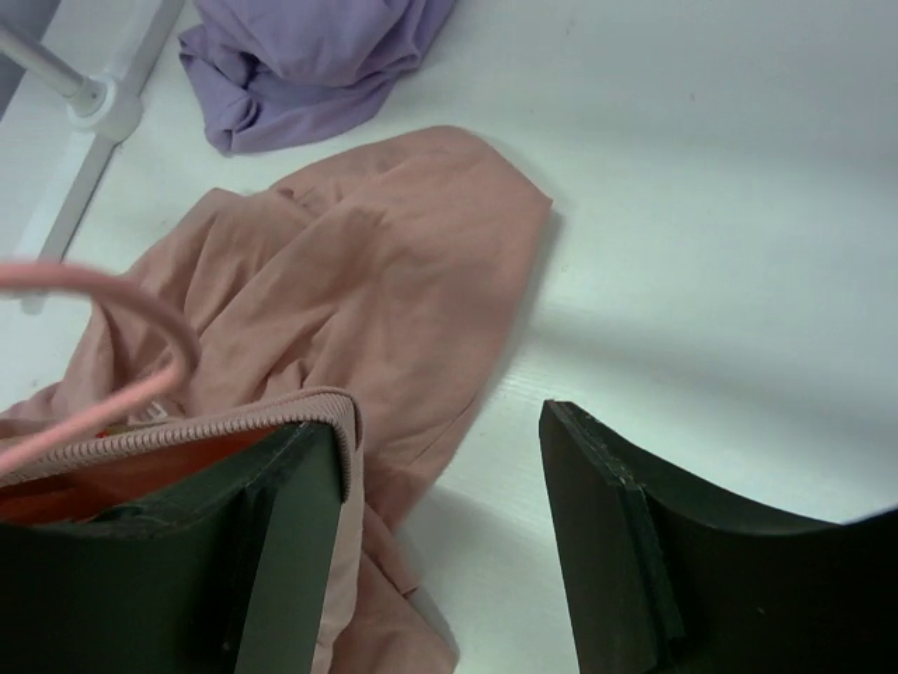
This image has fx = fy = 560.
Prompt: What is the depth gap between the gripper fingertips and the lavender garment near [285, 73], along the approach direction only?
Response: 11.5 inches

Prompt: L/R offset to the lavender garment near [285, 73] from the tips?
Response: Left 4.3 inches

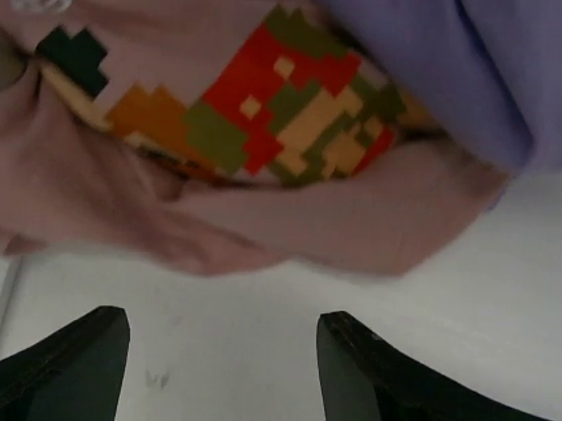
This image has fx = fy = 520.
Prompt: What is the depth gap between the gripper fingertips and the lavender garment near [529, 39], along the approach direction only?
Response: 3.9 inches

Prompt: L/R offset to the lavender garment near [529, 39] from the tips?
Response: Right 4.4 inches

